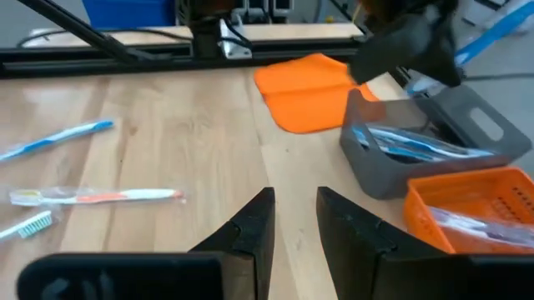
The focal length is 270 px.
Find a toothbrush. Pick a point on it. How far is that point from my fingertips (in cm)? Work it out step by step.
Where the fingertips would meet: pixel (294, 197), depth ≈ 10.9 cm
Toothbrush: pixel (25, 197), depth ≈ 30.3 cm
Forward = object depth - fingertip depth = 30.3 - 10.9 = 19.4 cm
Right of the fingertips ≈ -28.6 cm
Down from the fingertips ≈ 3.4 cm
Total distance = √(forward² + right² + down²) = √(19.4² + (-28.6)² + 3.4²) = 34.7 cm
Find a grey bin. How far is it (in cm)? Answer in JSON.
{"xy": [442, 116], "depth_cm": 42.7}
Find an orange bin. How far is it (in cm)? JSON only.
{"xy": [488, 194], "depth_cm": 34.6}
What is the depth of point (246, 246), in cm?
6.0
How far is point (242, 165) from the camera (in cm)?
36.9
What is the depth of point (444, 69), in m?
0.24
